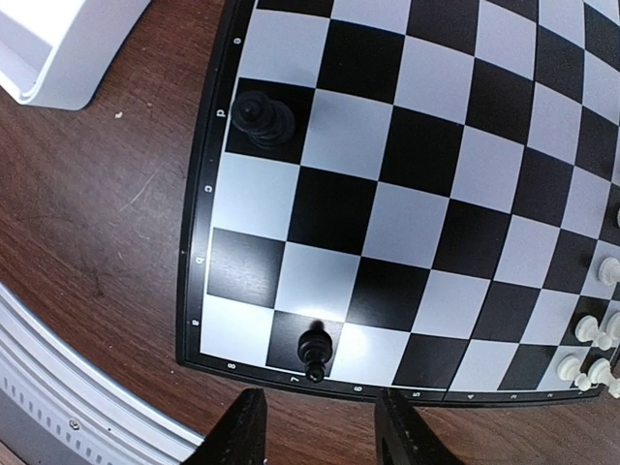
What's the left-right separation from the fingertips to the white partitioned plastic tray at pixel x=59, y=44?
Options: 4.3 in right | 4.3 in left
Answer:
4.3 in left
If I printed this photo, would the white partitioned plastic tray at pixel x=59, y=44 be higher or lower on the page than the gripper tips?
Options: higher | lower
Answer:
higher
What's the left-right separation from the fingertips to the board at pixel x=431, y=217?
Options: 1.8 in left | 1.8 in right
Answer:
1.8 in right
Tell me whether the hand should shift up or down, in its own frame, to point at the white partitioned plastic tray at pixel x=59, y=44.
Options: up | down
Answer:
up
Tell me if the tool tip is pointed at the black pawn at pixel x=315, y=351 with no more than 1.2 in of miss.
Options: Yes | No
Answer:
Yes
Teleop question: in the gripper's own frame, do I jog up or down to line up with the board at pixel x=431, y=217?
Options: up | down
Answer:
up
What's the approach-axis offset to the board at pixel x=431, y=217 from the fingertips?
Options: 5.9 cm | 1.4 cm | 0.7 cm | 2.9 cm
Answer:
5.9 cm
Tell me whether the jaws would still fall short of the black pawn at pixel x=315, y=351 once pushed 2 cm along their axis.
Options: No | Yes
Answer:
Yes
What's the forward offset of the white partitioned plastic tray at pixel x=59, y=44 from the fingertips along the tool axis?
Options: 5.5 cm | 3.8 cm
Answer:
5.5 cm
